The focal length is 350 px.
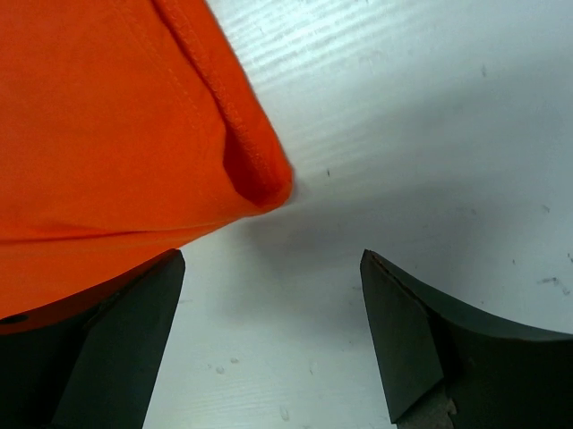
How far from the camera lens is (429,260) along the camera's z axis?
0.17 m

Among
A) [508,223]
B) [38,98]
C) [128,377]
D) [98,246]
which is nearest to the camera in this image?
[128,377]

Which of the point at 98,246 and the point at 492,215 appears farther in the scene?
the point at 98,246

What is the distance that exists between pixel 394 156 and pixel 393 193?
17 millimetres

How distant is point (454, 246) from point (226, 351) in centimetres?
15.0

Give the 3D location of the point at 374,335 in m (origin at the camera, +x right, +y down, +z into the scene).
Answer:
(0.032, 0.043, 0.129)

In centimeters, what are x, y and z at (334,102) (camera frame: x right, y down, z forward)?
(2.1, -5.2, 15.5)

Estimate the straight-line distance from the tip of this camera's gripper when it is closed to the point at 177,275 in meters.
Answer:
0.04

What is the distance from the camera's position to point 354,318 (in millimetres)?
195

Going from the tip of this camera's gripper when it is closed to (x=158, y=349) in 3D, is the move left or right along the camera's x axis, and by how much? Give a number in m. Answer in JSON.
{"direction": "left", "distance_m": 0.038}

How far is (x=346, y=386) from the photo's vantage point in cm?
21.5

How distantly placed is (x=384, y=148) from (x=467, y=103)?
0.04 metres

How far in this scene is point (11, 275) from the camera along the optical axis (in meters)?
0.23

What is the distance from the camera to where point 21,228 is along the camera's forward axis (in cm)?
20.6

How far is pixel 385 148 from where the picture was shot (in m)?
0.16

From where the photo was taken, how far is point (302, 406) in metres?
0.23

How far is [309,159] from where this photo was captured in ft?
0.55

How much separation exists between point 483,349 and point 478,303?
13.5 cm

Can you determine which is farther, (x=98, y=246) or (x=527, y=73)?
(x=98, y=246)

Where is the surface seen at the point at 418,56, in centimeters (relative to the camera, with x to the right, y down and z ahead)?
(5.4, -6.7, 14.2)

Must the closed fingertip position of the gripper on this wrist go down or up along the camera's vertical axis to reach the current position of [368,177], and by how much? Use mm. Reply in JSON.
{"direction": "up", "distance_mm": 36}

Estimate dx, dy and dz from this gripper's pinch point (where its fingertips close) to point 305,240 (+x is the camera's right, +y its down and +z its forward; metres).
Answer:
(0.016, -0.006, 0.034)

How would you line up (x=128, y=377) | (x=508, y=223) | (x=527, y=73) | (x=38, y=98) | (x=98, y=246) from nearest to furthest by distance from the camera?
(x=128, y=377)
(x=527, y=73)
(x=508, y=223)
(x=38, y=98)
(x=98, y=246)

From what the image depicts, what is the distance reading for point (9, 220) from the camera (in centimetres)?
20.6

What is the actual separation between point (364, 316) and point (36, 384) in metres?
0.16

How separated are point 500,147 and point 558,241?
0.05m

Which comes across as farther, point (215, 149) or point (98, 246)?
point (98, 246)
